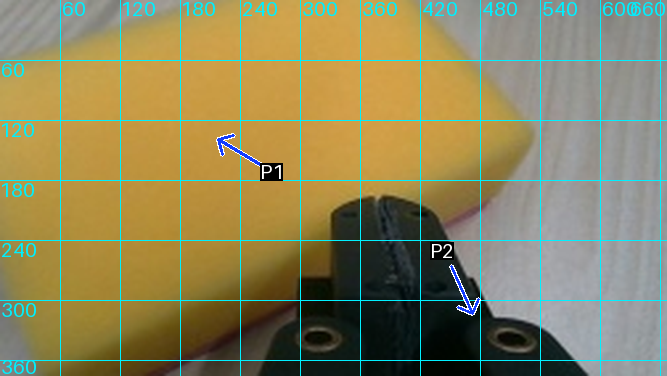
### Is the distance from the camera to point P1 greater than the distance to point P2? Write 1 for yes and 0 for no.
1

